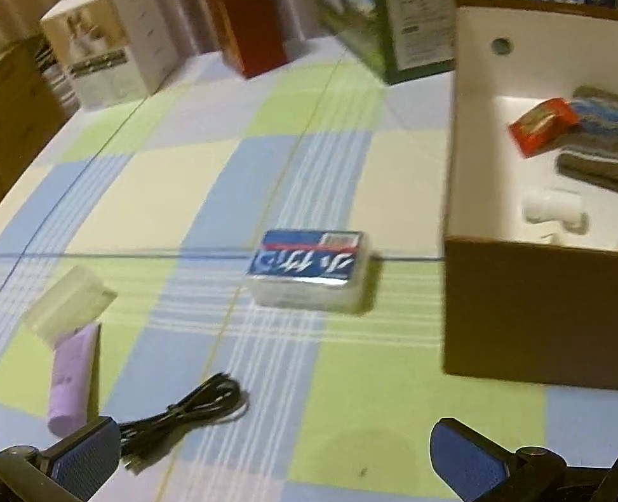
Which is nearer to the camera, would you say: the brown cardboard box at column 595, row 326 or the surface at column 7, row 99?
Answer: brown cardboard box at column 595, row 326
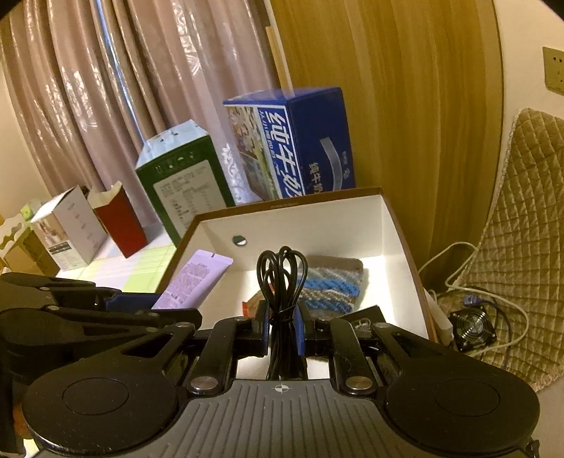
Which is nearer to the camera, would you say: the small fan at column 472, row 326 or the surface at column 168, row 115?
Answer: small fan at column 472, row 326
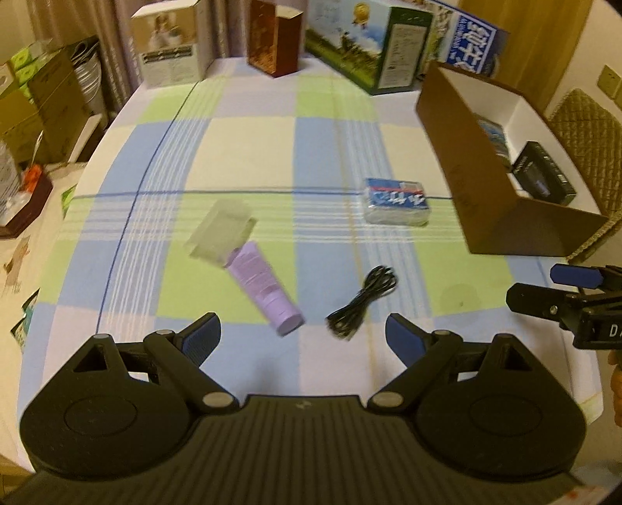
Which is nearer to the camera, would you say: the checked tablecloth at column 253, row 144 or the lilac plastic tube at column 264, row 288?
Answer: lilac plastic tube
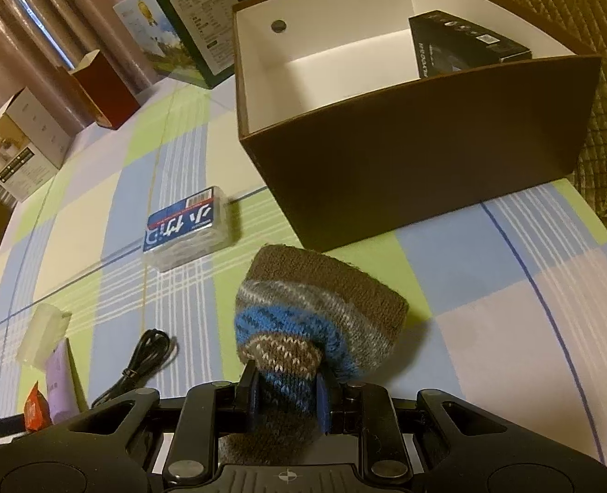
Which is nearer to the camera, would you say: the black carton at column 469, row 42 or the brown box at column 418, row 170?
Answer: brown box
